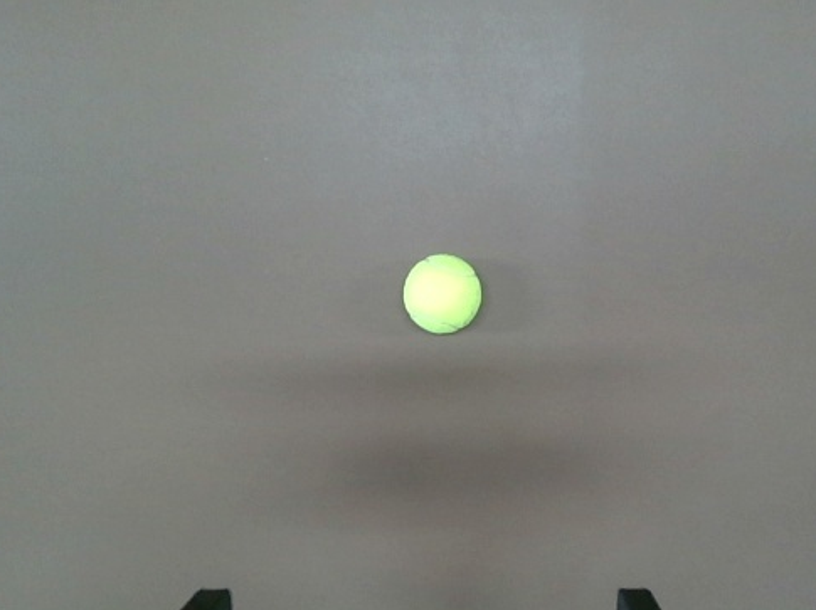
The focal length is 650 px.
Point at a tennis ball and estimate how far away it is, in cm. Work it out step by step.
Location: (441, 288)
Edges: (442, 254), (442, 333)
Span in the image = 333 − 254 = 79 px
True span ≈ 6.5 cm
Depth = focal length × true span / span in the image = 650 × 6.5 / 79 = 53.5 cm
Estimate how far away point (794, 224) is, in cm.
56.5
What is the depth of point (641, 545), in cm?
62.7
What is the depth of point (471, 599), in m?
0.64
